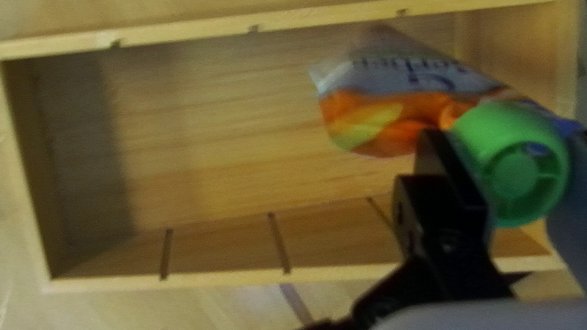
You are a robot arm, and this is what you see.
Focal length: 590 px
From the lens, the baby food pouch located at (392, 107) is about 18.8 cm away.
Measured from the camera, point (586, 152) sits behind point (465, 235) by 2.6 cm.
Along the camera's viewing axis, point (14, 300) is 35.9 cm out.
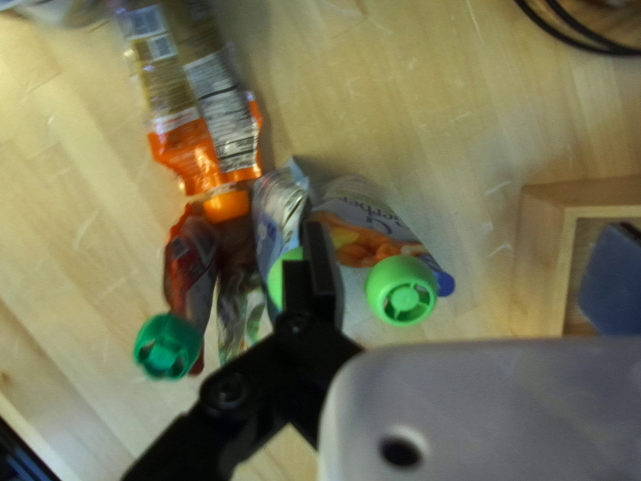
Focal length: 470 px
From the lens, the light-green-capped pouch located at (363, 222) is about 27.2 cm away.
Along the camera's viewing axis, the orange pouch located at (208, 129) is 31.8 cm out.
